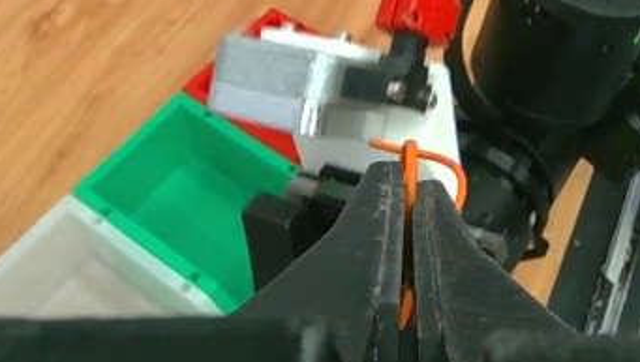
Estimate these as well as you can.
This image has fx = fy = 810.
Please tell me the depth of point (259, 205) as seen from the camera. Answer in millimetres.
271 mm

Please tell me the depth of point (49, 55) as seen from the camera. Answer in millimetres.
813 mm

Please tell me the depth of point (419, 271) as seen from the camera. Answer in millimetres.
99 mm

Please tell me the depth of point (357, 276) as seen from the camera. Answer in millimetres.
95 mm

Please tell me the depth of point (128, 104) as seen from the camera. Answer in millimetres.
782 mm

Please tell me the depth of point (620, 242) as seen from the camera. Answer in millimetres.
700 mm

